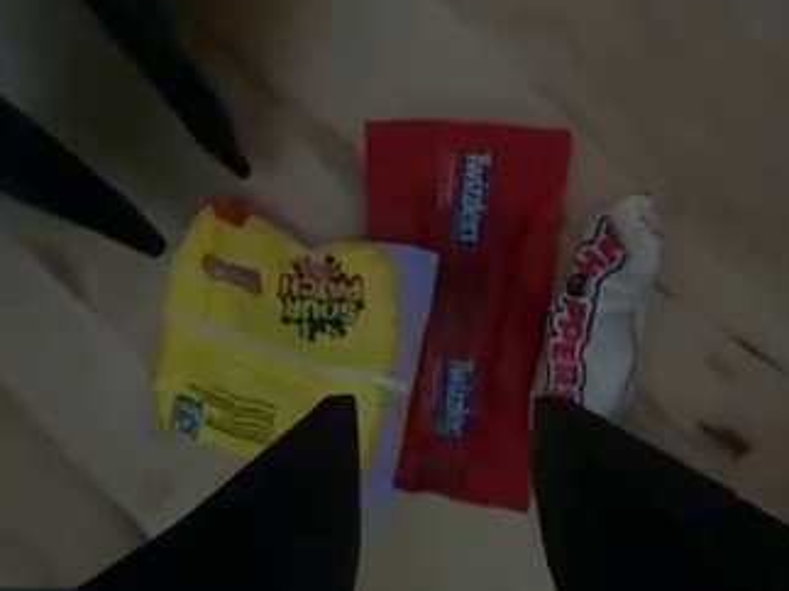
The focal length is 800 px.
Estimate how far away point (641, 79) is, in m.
0.203
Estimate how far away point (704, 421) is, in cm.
21.6
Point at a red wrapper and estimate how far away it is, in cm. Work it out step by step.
Pixel: (465, 181)
Endpoints: (441, 491), (470, 126)
Size in pixels = sqrt((470 - 441)**2 + (491 - 126)**2) = 366 px
Physical size ~ 10.5 cm
Depth = focal length * physical size / size in pixels = 800 * 10.5 / 366 = 23.0 cm
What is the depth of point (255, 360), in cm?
23.0
